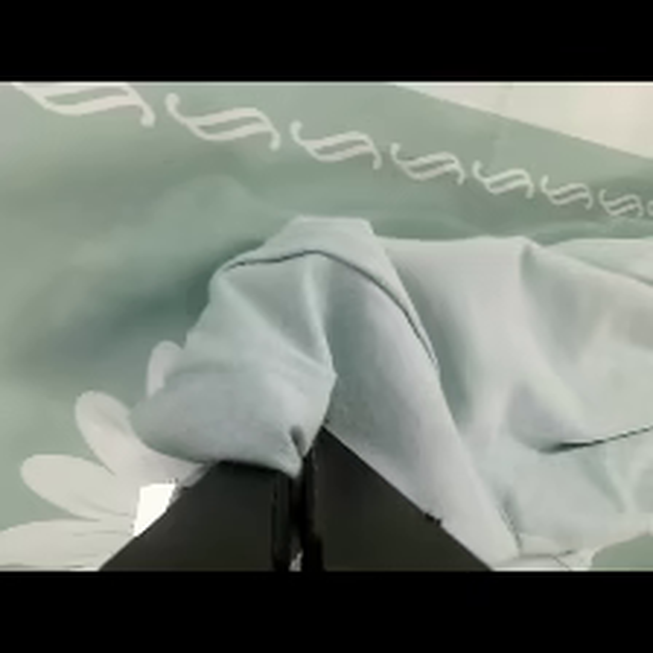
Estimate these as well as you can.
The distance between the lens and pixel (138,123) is 6.4 inches.
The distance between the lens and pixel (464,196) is 9.0 inches.
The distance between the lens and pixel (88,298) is 6.7 inches.
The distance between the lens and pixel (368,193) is 8.1 inches.
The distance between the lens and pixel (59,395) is 6.8 inches.
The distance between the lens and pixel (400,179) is 8.3 inches.
